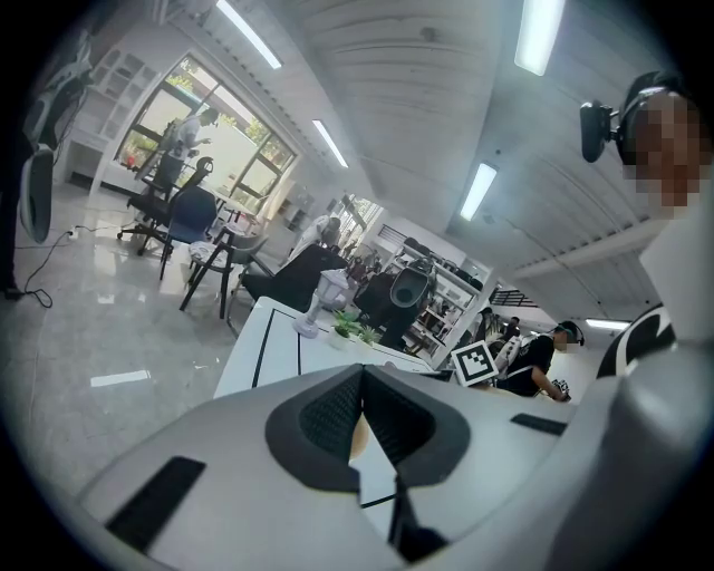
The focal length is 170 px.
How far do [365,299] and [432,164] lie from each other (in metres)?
2.40

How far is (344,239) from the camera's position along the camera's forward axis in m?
4.61

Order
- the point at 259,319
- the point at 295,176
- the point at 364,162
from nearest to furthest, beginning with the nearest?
the point at 259,319
the point at 364,162
the point at 295,176

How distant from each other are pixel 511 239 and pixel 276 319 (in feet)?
11.67

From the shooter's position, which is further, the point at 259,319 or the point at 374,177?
the point at 374,177

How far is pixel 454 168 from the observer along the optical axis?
189.8 centimetres

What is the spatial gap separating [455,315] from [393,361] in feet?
11.32

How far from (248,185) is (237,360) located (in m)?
4.62

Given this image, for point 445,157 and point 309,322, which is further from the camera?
point 445,157

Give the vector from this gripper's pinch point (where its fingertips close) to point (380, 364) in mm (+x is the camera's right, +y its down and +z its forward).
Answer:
(62, 204, 407)

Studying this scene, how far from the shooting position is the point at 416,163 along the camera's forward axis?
2264 millimetres

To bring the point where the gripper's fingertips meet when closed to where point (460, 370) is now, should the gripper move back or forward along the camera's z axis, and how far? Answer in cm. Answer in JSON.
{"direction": "forward", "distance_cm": 13.1}

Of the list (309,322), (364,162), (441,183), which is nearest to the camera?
(309,322)

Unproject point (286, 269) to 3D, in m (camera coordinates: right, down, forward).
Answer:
(-0.459, -0.100, 1.008)

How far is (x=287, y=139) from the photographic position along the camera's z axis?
316.3cm

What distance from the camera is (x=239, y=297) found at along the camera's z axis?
62.33 inches

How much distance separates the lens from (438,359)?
3.31 meters

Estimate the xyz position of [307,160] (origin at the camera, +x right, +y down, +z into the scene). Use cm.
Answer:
(-140.5, -339.9, 385.0)

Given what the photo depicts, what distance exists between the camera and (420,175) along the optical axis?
250.8 cm

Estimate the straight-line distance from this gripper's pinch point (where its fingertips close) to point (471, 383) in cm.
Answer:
22.9

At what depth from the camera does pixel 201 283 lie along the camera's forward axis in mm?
1349

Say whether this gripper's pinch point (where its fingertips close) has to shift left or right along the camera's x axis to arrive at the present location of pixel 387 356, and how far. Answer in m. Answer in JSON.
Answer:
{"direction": "right", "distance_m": 0.098}

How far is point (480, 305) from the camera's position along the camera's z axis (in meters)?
3.15

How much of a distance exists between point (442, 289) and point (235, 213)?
4322 millimetres

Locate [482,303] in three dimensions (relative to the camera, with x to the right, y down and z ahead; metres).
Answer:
(2.627, 0.399, 3.128)

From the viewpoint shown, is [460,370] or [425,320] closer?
[460,370]

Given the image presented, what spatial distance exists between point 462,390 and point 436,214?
12.893 ft
